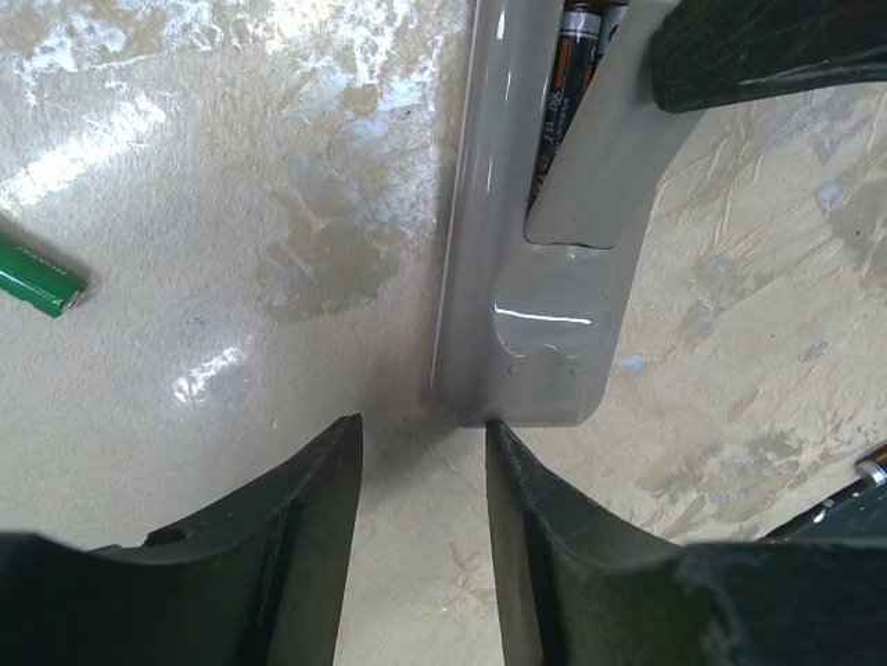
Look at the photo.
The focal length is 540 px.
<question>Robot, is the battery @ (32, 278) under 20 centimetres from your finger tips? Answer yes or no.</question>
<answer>Yes.</answer>
